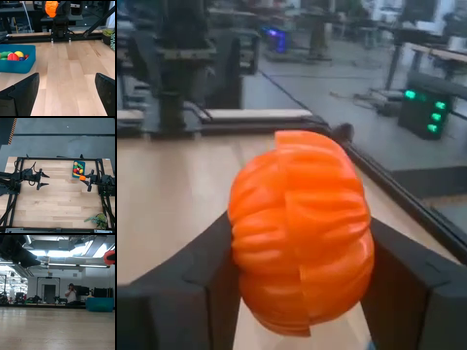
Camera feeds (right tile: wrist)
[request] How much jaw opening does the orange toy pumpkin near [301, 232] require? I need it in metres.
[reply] 0.036 metres
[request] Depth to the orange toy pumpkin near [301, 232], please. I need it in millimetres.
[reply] 79 millimetres
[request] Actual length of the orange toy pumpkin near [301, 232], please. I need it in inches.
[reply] 2.2 inches
